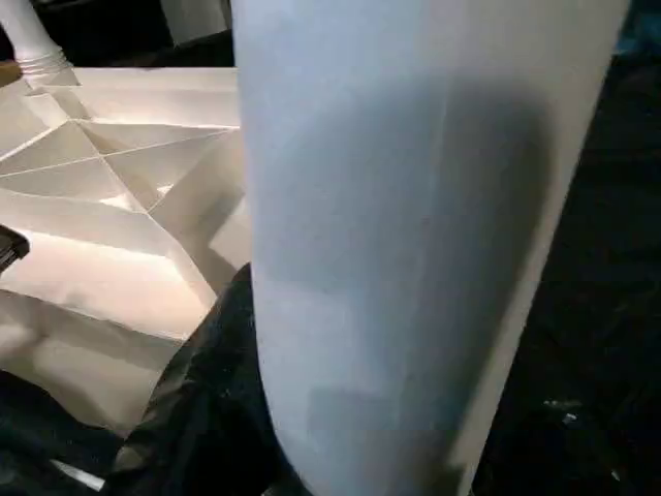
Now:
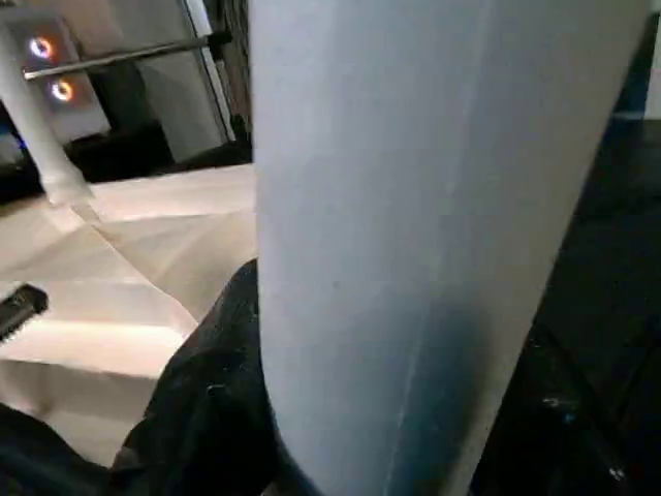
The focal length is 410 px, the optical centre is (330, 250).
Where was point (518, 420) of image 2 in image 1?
on the gripper
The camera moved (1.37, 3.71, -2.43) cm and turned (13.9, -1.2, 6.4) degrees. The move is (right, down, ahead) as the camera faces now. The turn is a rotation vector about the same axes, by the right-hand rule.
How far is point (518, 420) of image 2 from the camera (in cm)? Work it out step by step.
In image 1: it moves with the camera, so can't triangulate
Estimated depth ≈ 6.6 cm
